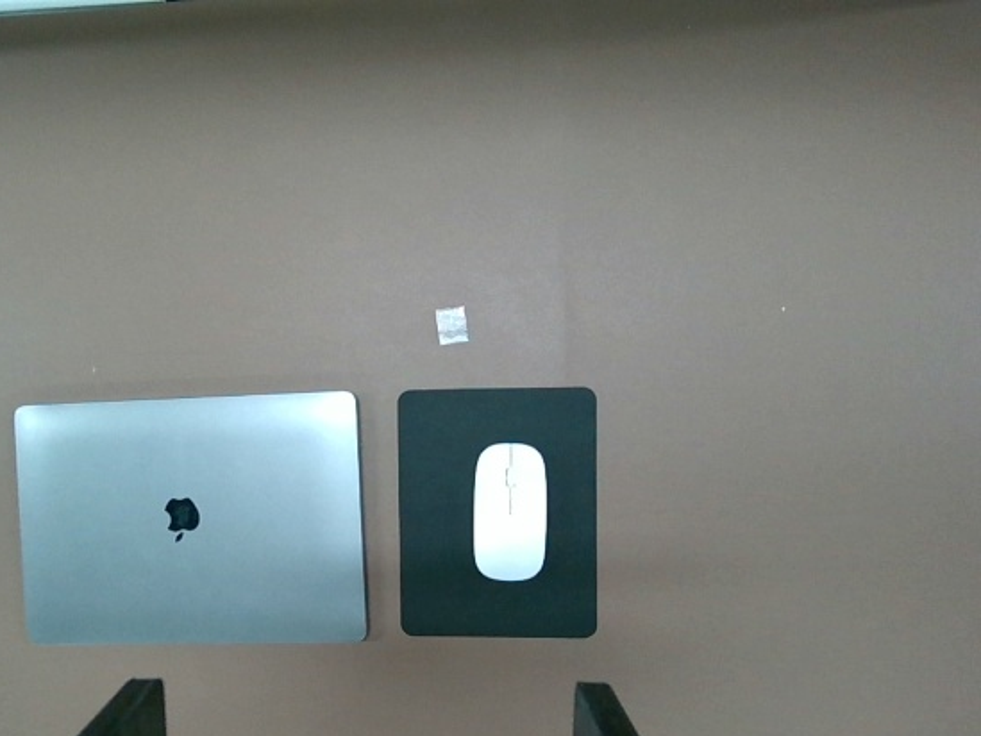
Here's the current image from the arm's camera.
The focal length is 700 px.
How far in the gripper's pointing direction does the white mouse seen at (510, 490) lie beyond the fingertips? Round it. 41cm.
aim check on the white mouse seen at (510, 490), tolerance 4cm No.
